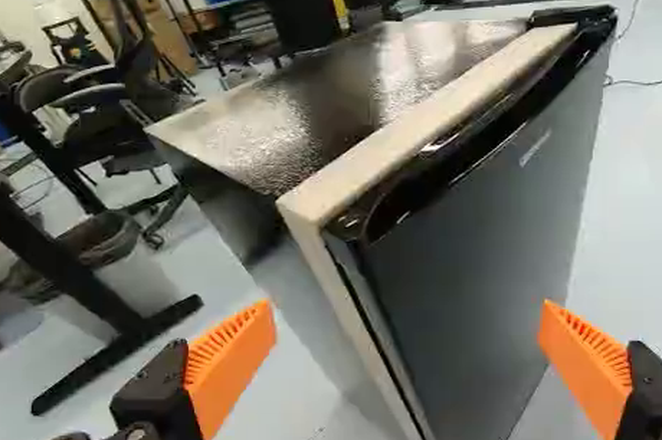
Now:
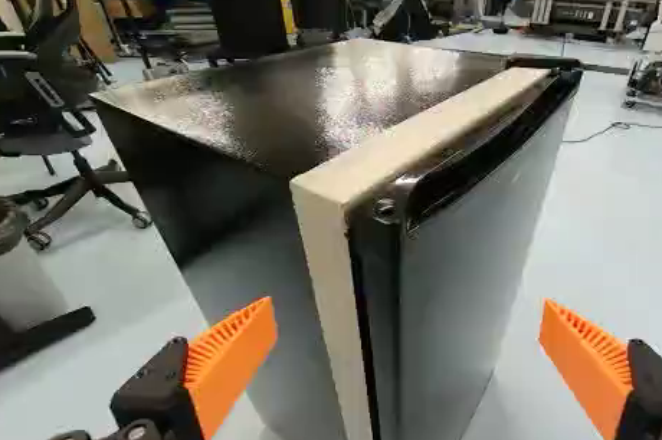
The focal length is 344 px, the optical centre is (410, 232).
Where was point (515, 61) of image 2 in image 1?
[536, 20]
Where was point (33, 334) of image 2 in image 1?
[157, 319]
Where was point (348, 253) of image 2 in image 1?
[333, 263]
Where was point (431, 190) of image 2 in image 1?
[406, 196]
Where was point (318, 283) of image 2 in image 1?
[326, 286]
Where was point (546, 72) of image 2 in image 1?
[570, 28]
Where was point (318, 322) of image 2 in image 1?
[339, 318]
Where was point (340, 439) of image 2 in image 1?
[389, 414]
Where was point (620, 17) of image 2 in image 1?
out of view
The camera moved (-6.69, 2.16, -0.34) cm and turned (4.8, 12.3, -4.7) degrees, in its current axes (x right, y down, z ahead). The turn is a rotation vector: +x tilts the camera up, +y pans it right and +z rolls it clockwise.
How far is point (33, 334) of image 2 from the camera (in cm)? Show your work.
Match in image 1: (157, 319)
Lens distortion: too large to triangulate
Depth ≈ 94.2 cm
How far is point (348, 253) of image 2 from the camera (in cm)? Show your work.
Match in image 1: (333, 263)
Lens distortion: small
With the camera's turn undone = (333, 263) rotated by (-4.8, -12.3, 4.7) degrees = (245, 286)
Shift in x = 245 − 348 = -103 px
Pixels from centre = 245 − 410 = -165 px
Depth = (focal length × move right − pixels from centre × move ahead) ÷ shift = (344 × (-6.69) − (-165) × (-0.34)) ÷ (-103) = (-2301.36 − 56.1) ÷ (-103) = -2357.46 ÷ (-103) = 22.9 cm
